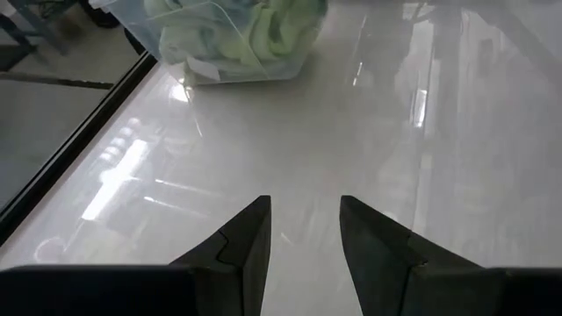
Input: Please determine whether point x=73, y=96 is closer to the camera than the green bin at x=236, y=35.
Output: no
Input: How far from point x=55, y=96 is the green bin at x=236, y=35 in metres?
Output: 2.85
Input: Which is nearer to the camera, would you say: point x=55, y=96 or point x=25, y=24?
Output: point x=55, y=96
Input: Which one is closer up, point x=24, y=68 or point x=363, y=240?
Output: point x=363, y=240
